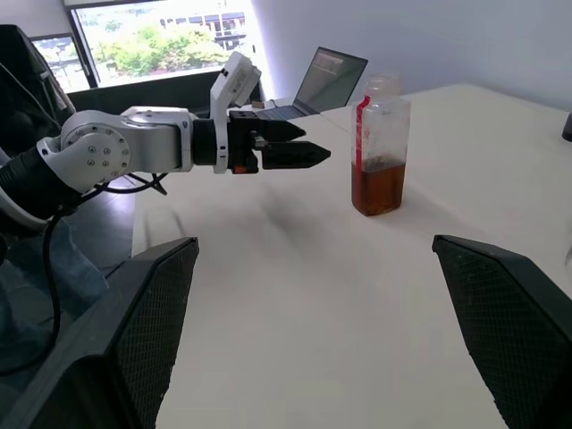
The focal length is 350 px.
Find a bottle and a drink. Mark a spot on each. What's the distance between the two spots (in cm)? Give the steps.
Bottle: pixel (382, 116), depth ≈ 36.3 cm
Drink: pixel (376, 185), depth ≈ 40.3 cm
Offset across the image ≈ 6.8 cm
Depth offset = 40.3 - 36.3 = 4.0 cm
Total distance = √(offset across the image² + depth offset²) = √(6.8² + 4.0²) = 7.9 cm
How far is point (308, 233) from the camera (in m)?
0.405
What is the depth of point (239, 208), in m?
0.461
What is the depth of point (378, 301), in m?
0.310
